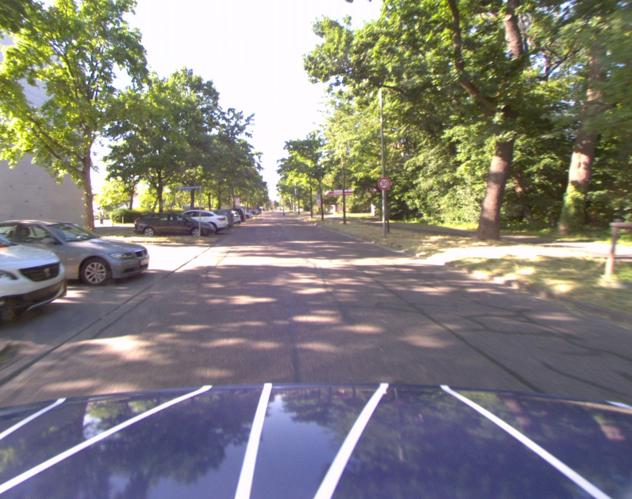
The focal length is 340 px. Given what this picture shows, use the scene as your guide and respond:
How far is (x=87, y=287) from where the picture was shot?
6706 millimetres

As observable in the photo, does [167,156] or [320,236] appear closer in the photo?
[320,236]

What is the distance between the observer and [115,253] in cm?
709

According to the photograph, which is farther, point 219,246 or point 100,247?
point 219,246

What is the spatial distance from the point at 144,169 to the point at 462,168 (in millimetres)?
20612

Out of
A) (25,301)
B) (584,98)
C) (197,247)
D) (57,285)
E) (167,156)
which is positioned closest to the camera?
(25,301)

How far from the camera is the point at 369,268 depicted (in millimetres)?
9991

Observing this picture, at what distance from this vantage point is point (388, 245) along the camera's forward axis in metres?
15.3

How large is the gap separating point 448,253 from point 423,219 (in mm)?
21595

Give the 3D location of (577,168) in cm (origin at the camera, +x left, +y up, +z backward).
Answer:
(-1085, 350, -1593)

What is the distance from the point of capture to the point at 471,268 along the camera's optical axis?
9585 millimetres

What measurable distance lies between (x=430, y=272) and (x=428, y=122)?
49.9 ft

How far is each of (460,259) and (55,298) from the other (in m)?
10.0

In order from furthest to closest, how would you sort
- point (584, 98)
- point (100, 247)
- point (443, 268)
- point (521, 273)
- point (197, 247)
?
1. point (197, 247)
2. point (443, 268)
3. point (521, 273)
4. point (100, 247)
5. point (584, 98)

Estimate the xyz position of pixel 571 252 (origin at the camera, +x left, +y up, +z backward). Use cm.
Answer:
(-782, 1, -1203)

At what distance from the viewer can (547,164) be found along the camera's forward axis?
55.7 feet

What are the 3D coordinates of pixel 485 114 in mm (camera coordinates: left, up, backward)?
(-6004, 4918, -12919)

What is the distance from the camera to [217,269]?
32.2 feet

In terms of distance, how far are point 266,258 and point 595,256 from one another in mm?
9614

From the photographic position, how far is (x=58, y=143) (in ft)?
47.7

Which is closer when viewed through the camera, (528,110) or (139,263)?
(139,263)

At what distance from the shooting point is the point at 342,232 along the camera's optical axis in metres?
24.0

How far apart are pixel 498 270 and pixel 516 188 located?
41.2 ft
